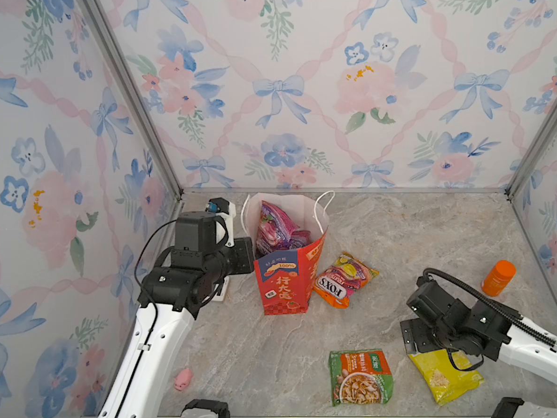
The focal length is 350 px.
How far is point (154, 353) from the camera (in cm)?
43.9
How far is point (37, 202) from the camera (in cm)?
64.6
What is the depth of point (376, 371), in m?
0.844
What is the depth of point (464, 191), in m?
1.255
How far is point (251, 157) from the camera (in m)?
1.161
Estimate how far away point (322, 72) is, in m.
0.952
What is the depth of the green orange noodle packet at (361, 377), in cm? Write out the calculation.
Real size ≈ 14.5 cm
Opposite edges: (331, 378), (391, 376)
Size in pixels = √((391 − 331)² + (378 − 376)²) = 60 px
Depth = focal length × real size / size in pixels = 350 × 14.5 / 60 = 84.6 cm
